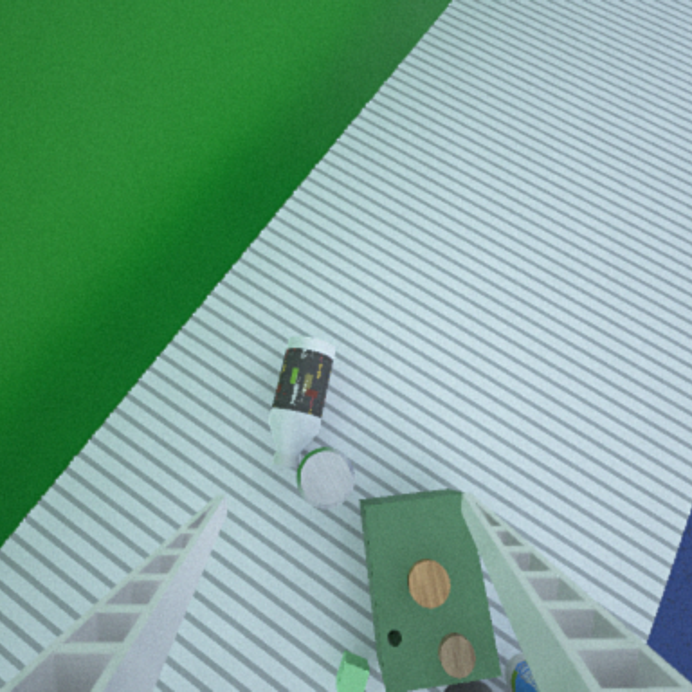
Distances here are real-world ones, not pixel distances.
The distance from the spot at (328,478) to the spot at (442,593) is 16.5 centimetres.
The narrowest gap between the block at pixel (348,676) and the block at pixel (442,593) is 1.1 centimetres.
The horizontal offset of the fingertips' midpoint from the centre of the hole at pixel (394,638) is 15.7 centimetres.
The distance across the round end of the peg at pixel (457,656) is 3.3 centimetres.
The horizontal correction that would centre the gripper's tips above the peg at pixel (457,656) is 19.6 centimetres.
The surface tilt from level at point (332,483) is 0 deg.
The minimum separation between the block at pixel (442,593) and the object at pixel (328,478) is 2.4 centimetres.
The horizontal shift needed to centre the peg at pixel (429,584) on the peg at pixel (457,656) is 6.4 centimetres.
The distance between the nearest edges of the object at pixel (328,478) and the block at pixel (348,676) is 15.8 centimetres.
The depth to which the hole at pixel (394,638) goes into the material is 2.8 centimetres.
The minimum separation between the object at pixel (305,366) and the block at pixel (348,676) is 19.7 centimetres.
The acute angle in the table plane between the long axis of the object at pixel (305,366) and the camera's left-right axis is 79 deg.
